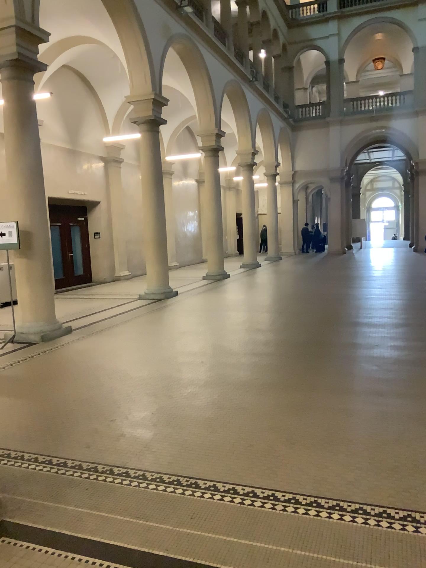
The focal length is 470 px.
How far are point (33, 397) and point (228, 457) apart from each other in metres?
2.25

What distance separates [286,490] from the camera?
2791mm

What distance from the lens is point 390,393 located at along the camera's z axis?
166 inches

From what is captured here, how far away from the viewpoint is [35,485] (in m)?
2.97

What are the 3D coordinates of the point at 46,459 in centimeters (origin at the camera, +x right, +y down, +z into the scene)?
(-116, 127, 331)

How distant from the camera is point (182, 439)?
3.54 m

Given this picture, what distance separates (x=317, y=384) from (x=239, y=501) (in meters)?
2.09

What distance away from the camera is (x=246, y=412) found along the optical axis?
3.99 meters

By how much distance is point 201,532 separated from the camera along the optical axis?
243cm

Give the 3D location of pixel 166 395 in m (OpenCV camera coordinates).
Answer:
(-0.43, 1.11, 4.47)

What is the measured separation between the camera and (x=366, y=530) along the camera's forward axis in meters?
2.41

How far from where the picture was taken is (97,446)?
3.47m

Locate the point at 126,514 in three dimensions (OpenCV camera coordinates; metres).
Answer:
(-0.48, 1.32, 2.62)

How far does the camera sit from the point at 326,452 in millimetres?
3238
